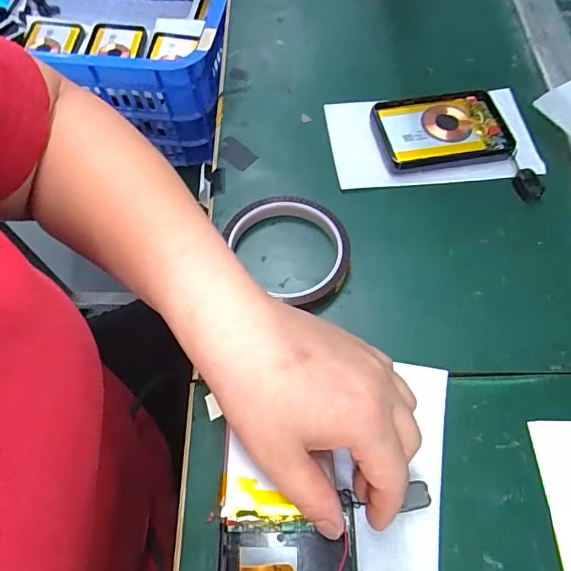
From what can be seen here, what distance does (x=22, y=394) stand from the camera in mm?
183

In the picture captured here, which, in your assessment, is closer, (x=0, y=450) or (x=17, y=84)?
(x=0, y=450)

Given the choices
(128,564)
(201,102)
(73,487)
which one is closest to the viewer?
(73,487)

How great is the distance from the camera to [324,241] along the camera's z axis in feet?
1.131

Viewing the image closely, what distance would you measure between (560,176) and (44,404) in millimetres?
397

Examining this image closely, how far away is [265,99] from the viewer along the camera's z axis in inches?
16.27

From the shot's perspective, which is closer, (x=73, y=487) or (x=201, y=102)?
(x=73, y=487)

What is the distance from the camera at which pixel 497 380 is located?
287 millimetres

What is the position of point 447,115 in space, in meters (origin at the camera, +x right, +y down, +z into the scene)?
(0.138, -0.145, 0.382)

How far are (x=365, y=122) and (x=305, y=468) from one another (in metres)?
0.295

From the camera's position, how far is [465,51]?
17.30 inches

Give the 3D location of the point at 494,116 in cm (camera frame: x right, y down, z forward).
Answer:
(18.1, -14.7, 38.9)

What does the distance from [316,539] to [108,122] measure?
27.8cm

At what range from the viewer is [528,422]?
0.273 meters

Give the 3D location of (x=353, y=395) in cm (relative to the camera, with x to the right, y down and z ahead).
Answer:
(3.1, 4.9, 20.1)

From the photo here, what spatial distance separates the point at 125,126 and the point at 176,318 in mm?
149

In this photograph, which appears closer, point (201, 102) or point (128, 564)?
point (128, 564)

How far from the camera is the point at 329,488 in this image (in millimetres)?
218

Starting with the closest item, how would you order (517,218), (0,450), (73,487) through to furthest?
(0,450) → (73,487) → (517,218)

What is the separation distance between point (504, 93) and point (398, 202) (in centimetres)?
16.7

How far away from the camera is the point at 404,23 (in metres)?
0.457

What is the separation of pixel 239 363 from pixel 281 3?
1.463 feet

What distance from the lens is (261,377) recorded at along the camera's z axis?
0.200 meters
